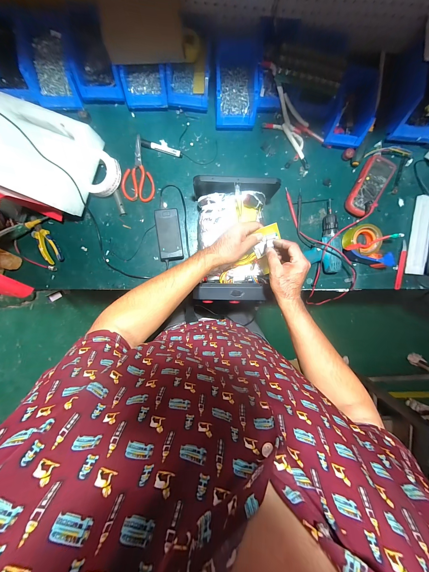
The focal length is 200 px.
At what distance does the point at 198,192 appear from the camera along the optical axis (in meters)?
0.618

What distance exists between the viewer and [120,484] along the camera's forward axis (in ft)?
0.443

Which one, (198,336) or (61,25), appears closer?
(198,336)

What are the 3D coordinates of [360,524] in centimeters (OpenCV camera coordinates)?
(10.7, 17.4, 14.7)

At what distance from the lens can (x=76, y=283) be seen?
642 mm

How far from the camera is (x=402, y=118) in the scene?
59.0 cm

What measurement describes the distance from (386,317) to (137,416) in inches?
75.18

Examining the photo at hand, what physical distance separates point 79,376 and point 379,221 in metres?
0.901

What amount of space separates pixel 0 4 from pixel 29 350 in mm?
1626

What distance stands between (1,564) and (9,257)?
0.750 meters

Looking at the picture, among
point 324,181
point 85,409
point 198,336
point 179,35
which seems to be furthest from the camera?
point 324,181

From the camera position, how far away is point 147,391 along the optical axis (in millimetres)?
205

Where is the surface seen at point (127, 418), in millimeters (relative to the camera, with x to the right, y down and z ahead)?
(-75, 114, 174)

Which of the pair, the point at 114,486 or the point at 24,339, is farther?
the point at 24,339

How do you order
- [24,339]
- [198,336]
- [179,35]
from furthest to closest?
[24,339]
[179,35]
[198,336]

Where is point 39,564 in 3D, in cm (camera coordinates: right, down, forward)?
(-8.9, 14.1, 10.2)

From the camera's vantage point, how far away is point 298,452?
178 millimetres

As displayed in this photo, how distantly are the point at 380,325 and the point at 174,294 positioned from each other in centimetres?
177.4

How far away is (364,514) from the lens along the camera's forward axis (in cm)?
15.3

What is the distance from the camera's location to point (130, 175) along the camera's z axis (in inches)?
24.38

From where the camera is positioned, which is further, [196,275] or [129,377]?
[196,275]

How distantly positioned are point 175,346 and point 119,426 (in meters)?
0.161

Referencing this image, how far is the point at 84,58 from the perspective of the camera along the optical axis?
55.1 cm
